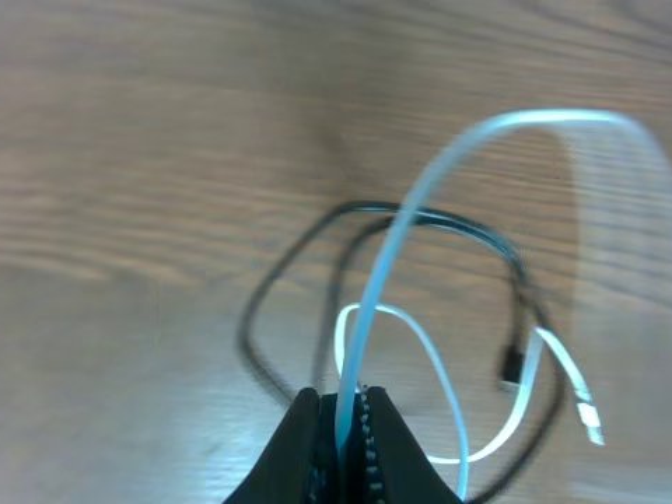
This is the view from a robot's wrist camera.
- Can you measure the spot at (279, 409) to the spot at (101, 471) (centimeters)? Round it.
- 12 centimeters
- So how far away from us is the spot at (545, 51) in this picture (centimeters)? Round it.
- 34 centimeters
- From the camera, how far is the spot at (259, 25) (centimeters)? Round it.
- 33 centimeters
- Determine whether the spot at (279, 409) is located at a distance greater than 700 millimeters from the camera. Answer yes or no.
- no
